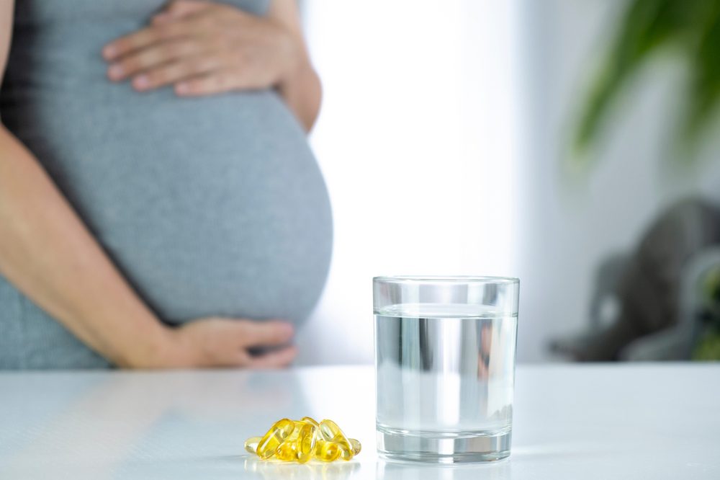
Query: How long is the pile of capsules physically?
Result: About 6.0 cm.
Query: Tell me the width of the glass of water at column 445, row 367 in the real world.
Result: About 7.2 cm.
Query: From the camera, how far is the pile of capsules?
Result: About 67.0 cm.
